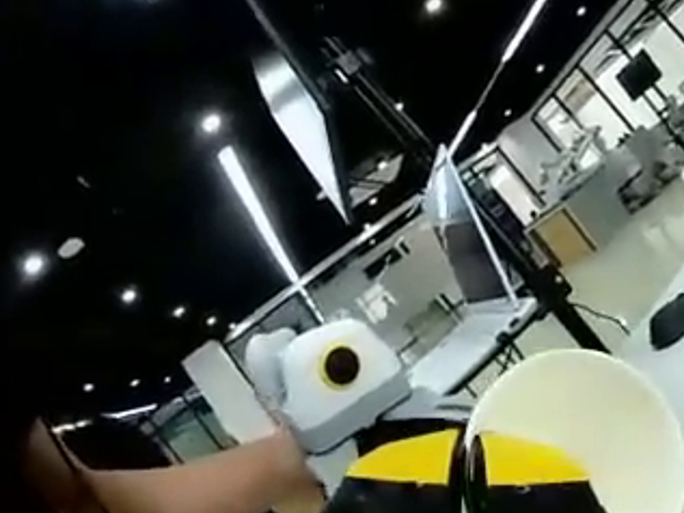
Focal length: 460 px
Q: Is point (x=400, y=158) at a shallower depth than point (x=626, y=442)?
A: no
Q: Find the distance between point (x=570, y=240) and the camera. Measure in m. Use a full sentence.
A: Point (x=570, y=240) appears at a camera distance of 4.46 metres.
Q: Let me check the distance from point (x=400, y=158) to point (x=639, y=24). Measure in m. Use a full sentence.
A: distance from point (x=400, y=158) to point (x=639, y=24) is roughly 3.44 metres
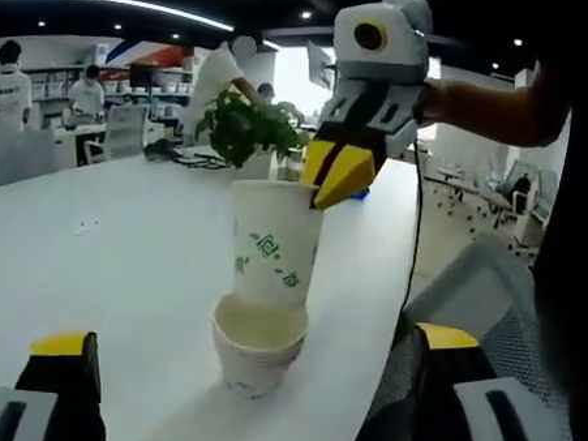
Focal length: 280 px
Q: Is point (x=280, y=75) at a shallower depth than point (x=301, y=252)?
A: no
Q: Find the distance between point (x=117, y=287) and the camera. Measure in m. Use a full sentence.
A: Point (x=117, y=287) appears at a camera distance of 0.34 metres.
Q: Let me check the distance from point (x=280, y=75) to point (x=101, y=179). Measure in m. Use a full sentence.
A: distance from point (x=280, y=75) to point (x=101, y=179) is roughly 5.78 metres
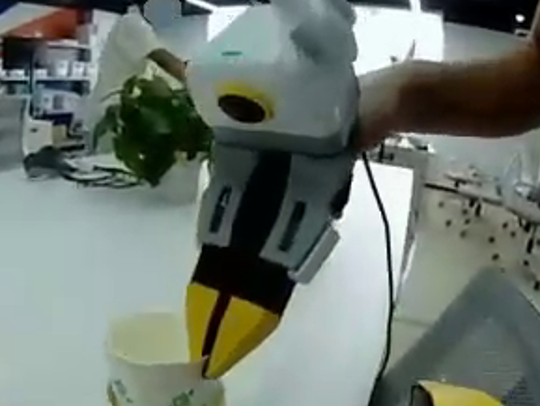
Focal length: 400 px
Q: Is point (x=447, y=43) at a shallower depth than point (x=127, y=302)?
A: no
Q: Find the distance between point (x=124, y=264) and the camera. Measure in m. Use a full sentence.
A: Point (x=124, y=264) appears at a camera distance of 0.60 metres.
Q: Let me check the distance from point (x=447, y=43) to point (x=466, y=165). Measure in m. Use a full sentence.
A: distance from point (x=447, y=43) to point (x=466, y=165) is roughly 1.77 metres
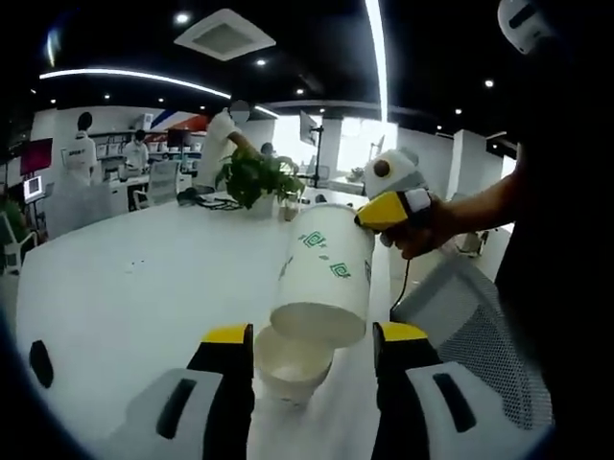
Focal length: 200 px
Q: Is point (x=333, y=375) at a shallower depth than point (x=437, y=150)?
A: yes
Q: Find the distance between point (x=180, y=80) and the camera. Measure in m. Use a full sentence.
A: Point (x=180, y=80) appears at a camera distance of 2.53 metres.
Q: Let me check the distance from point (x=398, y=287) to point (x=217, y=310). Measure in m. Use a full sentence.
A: distance from point (x=398, y=287) to point (x=217, y=310) is roughly 1.99 metres
